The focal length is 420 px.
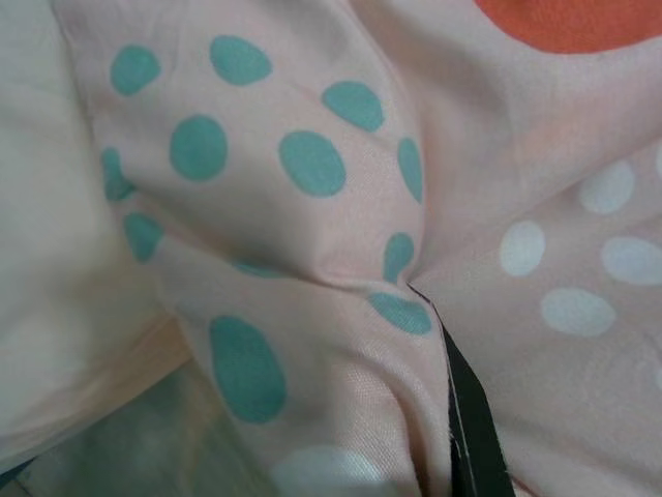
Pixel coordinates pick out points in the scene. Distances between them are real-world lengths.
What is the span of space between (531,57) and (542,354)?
0.194ft

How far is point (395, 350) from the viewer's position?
0.214ft

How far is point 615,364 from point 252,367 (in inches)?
2.86

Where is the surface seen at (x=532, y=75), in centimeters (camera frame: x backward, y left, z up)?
(-7.8, -3.7, 3.3)

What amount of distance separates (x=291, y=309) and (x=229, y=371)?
0.043 ft

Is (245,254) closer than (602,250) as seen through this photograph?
Yes

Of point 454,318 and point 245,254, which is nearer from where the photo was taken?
point 245,254

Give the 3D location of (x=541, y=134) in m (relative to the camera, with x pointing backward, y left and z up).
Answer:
(-0.083, -0.041, 0.023)

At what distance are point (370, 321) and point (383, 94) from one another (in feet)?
0.137

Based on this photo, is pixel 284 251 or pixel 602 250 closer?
pixel 284 251

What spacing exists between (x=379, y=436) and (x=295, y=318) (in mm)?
21

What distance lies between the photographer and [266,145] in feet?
0.225

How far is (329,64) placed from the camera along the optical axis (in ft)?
0.256

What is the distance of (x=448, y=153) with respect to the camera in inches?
3.50

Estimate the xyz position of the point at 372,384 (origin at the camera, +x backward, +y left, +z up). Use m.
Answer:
(-0.062, -0.005, -0.020)

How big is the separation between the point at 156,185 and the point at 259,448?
0.047 m

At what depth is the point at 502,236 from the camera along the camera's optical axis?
0.096m

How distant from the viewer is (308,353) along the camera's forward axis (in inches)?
2.55

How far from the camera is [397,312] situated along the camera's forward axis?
69 millimetres

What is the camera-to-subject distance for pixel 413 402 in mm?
64

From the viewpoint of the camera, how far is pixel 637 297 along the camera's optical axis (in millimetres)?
92
